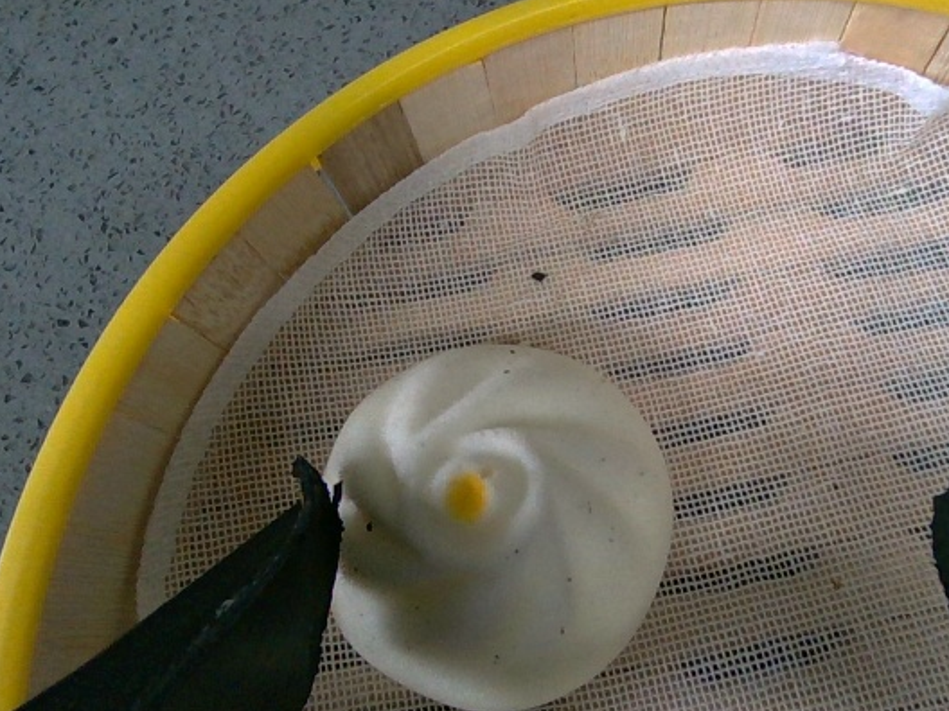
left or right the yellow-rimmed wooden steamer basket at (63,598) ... left
